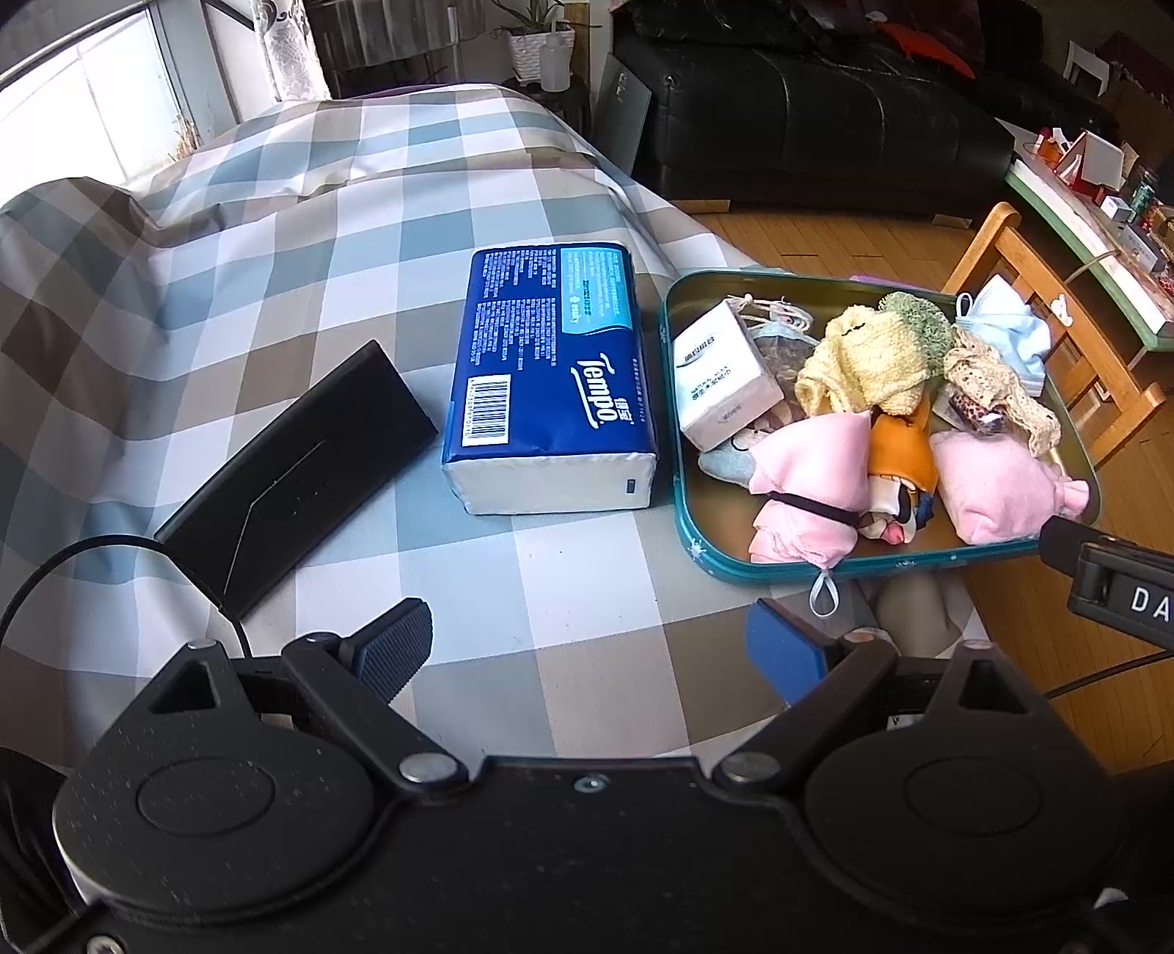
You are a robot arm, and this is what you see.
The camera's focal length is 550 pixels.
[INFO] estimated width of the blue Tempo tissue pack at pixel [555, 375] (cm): 9.3
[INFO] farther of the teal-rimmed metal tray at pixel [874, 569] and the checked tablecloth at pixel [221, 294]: checked tablecloth
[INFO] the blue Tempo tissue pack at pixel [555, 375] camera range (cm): 25.8
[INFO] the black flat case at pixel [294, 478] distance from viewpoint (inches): 10.1
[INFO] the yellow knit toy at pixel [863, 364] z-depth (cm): 26.0
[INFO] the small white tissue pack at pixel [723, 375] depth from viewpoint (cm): 26.4
